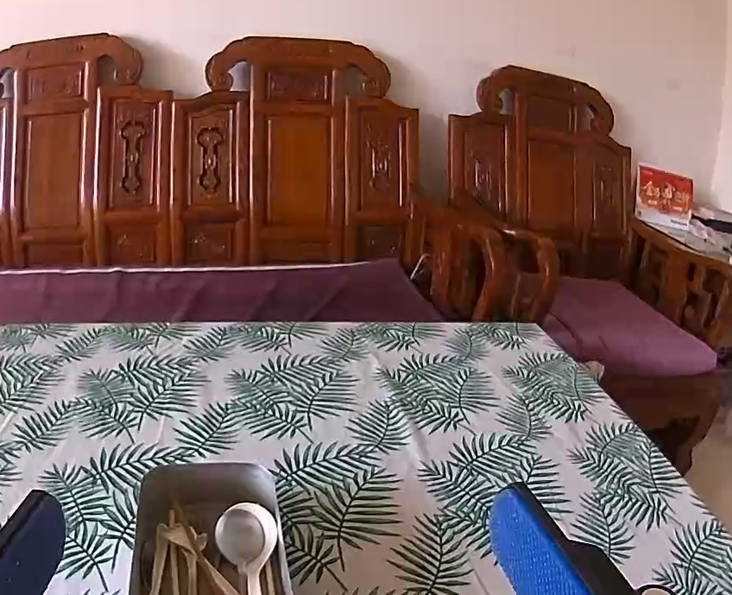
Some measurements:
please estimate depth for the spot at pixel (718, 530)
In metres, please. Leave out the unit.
0.5
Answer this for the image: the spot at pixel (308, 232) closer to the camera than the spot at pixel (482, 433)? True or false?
false
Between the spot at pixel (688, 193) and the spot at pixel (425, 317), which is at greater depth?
spot at pixel (688, 193)
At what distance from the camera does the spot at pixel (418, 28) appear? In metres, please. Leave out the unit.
1.5
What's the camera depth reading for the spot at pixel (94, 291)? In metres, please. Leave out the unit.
1.2
